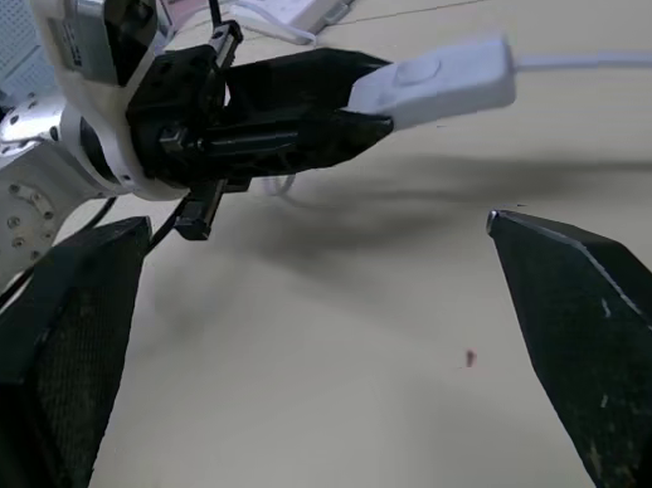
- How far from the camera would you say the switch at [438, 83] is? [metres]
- Approximately 0.164 metres.
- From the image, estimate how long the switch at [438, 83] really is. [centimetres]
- Approximately 5.6 centimetres.
